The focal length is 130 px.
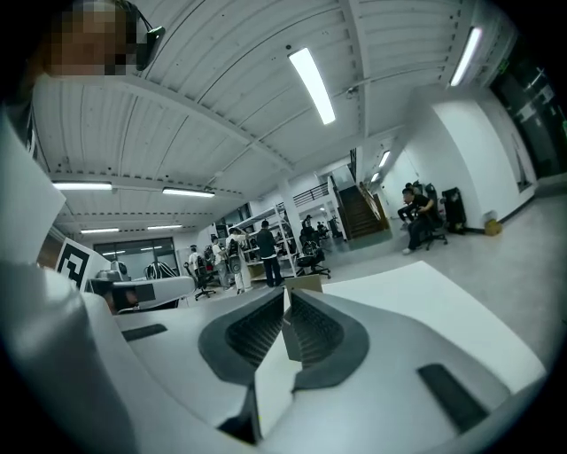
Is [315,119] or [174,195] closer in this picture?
[315,119]

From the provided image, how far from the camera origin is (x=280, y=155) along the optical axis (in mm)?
2902

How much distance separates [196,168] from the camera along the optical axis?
2.371 meters

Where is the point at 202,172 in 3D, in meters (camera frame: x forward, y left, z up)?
(2.565, 1.789, 1.123)

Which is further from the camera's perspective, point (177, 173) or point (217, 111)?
point (177, 173)

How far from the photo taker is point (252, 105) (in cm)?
149.5

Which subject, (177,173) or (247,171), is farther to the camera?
(247,171)

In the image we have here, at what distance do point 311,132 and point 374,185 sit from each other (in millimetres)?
3444

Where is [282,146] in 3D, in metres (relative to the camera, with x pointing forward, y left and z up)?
(2.614, 0.042, 1.634)

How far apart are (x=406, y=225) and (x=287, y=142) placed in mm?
3633

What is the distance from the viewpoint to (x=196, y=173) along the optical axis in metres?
2.505

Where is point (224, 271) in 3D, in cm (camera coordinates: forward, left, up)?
(369.4, 178.4, -144.0)

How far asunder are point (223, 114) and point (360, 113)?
243.1 cm

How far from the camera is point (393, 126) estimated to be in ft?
7.437

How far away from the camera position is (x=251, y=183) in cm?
382.2

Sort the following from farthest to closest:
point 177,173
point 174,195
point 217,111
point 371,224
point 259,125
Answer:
point 371,224
point 174,195
point 177,173
point 259,125
point 217,111

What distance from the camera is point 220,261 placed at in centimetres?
360.1

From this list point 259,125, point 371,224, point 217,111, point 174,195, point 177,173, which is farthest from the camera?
point 371,224

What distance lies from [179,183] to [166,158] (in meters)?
0.922

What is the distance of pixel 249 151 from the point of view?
2448 mm

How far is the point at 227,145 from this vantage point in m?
2.103

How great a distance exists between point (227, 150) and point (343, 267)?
3.391 meters

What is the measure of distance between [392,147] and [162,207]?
7244mm
